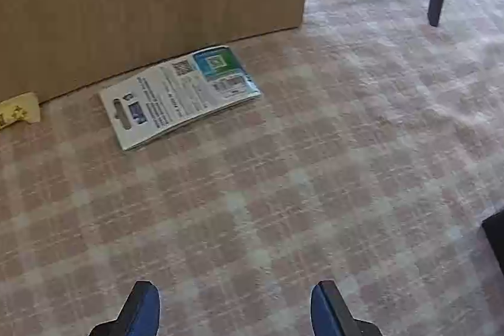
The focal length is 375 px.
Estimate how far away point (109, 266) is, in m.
0.22
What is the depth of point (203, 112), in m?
0.26
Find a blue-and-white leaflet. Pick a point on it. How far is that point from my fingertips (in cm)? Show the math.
Where the fingertips would meet: at (236, 286), depth ≈ 13.1 cm
Blue-and-white leaflet: at (182, 96), depth ≈ 26.6 cm
Forward = object depth - fingertip depth = 26.6 - 13.1 = 13.5 cm
Right of the fingertips ≈ -4.0 cm
Down from the fingertips ≈ -10.2 cm
Distance = √(forward² + right² + down²) = √(13.5² + (-4.0)² + (-10.2)²) = 17.4 cm
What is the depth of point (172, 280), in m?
0.23
